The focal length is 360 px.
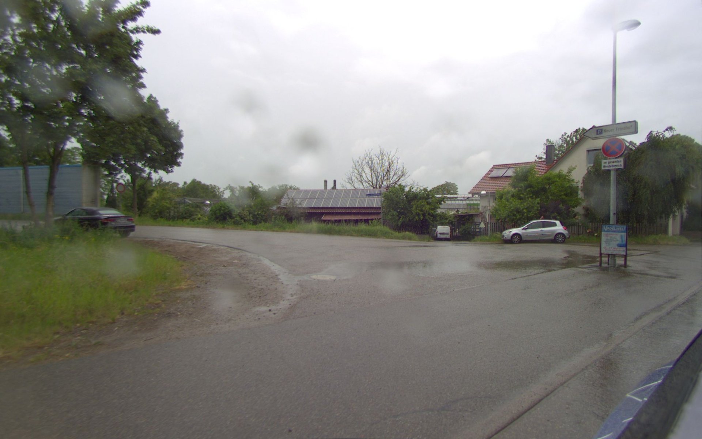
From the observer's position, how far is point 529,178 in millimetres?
28598

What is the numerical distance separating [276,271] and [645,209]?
84.8ft

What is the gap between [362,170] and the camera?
38.5 m

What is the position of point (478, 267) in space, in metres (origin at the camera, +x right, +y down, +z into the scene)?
(3.65, 1.38, 10.00)

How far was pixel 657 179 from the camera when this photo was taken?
22.8 metres

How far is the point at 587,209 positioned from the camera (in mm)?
29279

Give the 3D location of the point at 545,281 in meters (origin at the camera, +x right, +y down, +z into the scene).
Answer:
(4.36, 1.40, 7.97)

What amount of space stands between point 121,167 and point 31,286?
86.0 ft

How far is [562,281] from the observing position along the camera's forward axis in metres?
8.04

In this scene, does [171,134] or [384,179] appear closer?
[171,134]

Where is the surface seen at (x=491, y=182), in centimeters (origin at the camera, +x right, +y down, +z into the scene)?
(1443, -314, 3611)

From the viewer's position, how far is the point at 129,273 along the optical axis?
21.1 feet

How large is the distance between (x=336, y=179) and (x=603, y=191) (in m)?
30.2

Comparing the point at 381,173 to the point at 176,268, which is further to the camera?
the point at 381,173

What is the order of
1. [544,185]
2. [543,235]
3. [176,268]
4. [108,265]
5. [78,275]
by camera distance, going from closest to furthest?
[78,275] < [108,265] < [176,268] < [543,235] < [544,185]

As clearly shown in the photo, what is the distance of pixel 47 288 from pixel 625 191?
2937 centimetres

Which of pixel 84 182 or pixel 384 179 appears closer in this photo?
pixel 84 182

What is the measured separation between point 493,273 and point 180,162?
29.5 m

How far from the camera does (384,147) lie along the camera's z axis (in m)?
38.2

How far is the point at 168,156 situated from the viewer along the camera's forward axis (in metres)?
29.0

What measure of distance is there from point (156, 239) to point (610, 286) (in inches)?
635

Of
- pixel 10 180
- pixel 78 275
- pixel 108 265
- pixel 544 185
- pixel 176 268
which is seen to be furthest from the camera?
pixel 10 180

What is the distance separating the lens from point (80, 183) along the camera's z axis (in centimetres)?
2956
